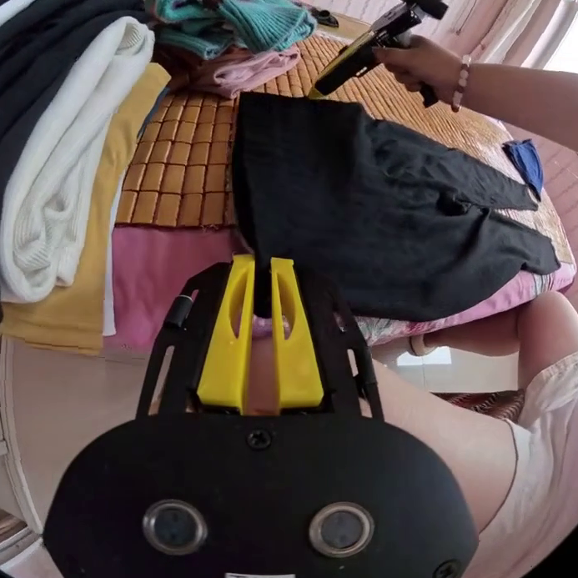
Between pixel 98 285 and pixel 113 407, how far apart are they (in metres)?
0.66

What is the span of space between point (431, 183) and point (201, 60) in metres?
0.41

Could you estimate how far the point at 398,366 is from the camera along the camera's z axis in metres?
0.88

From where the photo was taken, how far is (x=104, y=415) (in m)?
0.53

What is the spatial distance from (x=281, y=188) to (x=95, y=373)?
2.525 feet

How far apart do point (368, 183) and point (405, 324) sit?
188mm

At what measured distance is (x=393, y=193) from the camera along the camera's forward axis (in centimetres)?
29.2

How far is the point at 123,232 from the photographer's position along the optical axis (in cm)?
20.3

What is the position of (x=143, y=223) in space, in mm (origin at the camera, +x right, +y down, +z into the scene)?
(-153, -65, 210)

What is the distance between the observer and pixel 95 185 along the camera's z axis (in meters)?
0.14

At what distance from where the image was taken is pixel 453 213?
0.32 meters

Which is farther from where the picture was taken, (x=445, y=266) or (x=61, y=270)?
(x=445, y=266)

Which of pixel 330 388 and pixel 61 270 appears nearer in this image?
pixel 330 388

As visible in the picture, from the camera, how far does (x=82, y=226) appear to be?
130mm

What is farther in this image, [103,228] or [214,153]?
[214,153]

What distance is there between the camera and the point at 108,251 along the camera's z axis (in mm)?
183

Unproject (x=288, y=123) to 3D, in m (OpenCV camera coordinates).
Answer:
(0.003, -0.222, 0.268)
